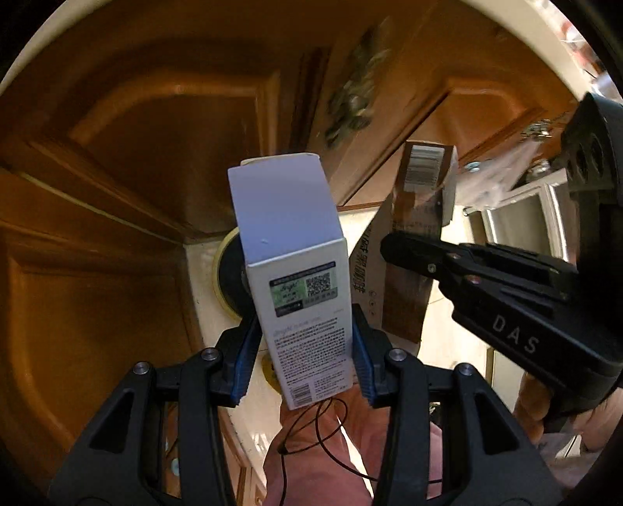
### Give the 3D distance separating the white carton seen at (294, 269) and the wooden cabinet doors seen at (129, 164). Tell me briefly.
roughly 223 mm

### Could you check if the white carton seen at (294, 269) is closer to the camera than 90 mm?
Yes

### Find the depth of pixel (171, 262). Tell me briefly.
Maybe 558 mm.

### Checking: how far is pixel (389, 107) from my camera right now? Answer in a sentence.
It's about 188 mm away.

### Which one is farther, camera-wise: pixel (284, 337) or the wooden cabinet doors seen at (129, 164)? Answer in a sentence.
It's the wooden cabinet doors seen at (129, 164).

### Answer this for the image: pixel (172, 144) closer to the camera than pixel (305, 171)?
No

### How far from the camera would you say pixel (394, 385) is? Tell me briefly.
Estimated at 64 mm.

